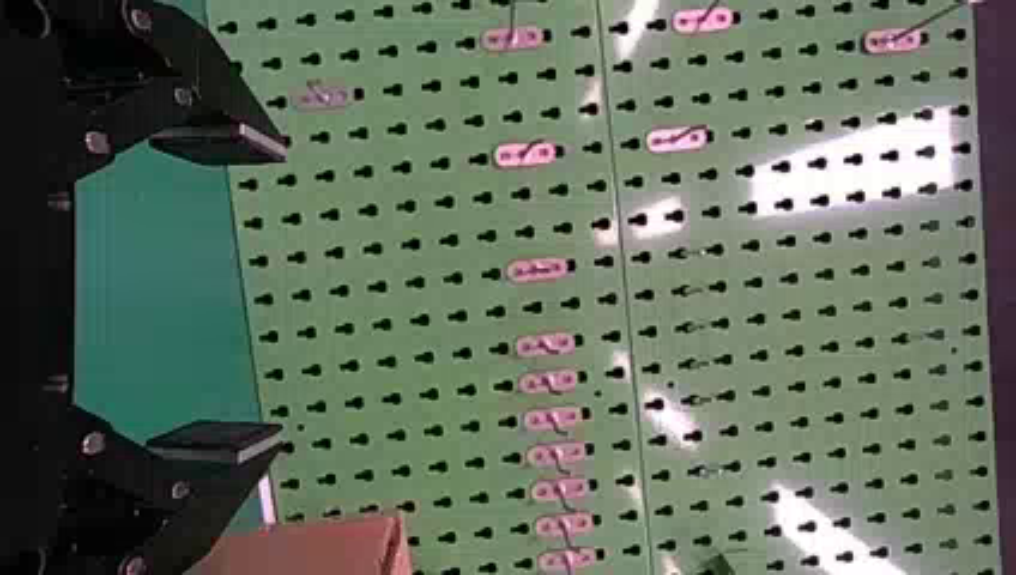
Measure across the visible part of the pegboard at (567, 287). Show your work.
Physical span ≈ 109.9 cm
Edge pixels: (248, 287), (983, 287)
Span in the image = 983 − 248 = 735 px
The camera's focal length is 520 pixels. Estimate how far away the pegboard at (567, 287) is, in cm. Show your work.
Distance from the camera = focal length × physical span ÷ span in the image = 520 × 109.9 ÷ 735 = 77.8 cm
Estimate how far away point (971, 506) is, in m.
0.790
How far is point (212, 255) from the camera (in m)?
0.759
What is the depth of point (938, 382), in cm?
77.9
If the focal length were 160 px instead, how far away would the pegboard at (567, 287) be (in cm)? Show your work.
Distance from the camera = focal length × physical span ÷ span in the image = 160 × 109.9 ÷ 735 = 23.9 cm
